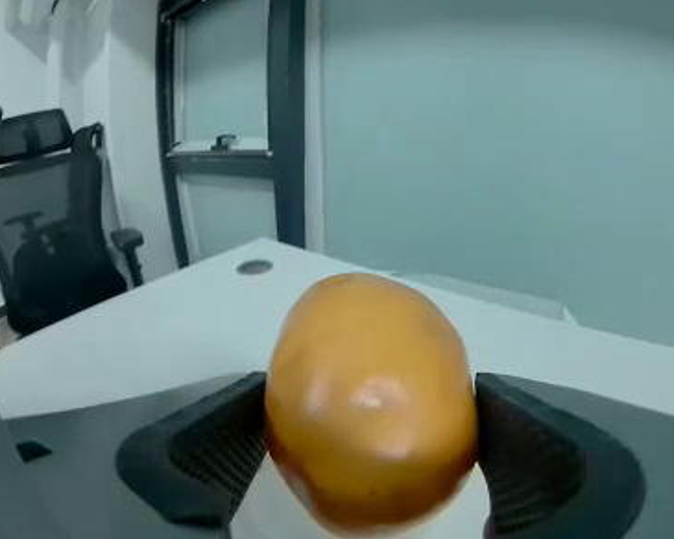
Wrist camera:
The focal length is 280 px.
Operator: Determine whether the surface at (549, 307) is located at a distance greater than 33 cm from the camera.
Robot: yes
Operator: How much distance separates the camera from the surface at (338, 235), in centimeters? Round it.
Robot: 106 cm
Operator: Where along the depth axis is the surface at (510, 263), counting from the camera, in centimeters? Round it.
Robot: 75 cm
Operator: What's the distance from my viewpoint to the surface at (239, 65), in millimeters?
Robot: 983 mm
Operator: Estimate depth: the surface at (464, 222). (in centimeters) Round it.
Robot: 78 cm
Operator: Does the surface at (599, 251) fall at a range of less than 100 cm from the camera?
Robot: yes
